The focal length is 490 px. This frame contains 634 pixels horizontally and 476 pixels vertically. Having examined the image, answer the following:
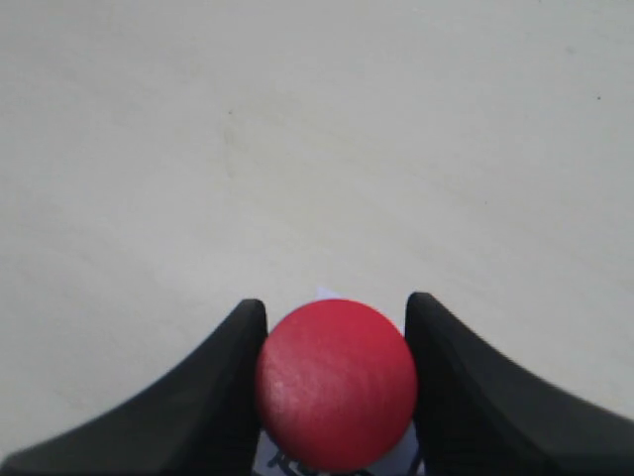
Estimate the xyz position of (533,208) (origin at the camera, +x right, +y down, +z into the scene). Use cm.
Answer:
(8.7, -0.4, 19.8)

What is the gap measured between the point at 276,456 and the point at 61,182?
153mm

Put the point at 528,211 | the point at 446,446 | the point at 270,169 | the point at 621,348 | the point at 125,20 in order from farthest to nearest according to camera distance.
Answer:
the point at 125,20
the point at 270,169
the point at 528,211
the point at 621,348
the point at 446,446

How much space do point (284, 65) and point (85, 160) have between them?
10.5cm

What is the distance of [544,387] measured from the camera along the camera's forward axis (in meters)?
0.074

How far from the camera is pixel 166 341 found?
0.189 meters

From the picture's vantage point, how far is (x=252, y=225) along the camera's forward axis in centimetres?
20.7

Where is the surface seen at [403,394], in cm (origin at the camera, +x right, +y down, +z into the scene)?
(1.8, 3.6, 10.0)

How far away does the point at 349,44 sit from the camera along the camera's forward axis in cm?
24.6

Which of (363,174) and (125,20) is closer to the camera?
(363,174)

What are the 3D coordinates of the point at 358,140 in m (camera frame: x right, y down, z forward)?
(0.019, -0.035, 0.220)

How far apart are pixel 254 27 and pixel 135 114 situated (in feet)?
0.252

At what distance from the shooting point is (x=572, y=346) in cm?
17.4

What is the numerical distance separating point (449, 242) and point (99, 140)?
168 mm

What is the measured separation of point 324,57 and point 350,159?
62 mm

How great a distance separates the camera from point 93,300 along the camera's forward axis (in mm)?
200

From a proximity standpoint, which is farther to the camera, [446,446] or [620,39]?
[620,39]

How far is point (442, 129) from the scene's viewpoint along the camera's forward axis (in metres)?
0.219

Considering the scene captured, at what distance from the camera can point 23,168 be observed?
0.232 meters

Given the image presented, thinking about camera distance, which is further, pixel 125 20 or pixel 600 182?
pixel 125 20

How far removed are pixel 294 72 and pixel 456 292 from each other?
0.131 metres

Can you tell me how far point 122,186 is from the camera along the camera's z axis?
22.2 cm

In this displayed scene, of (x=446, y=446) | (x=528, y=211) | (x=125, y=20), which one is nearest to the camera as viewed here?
(x=446, y=446)
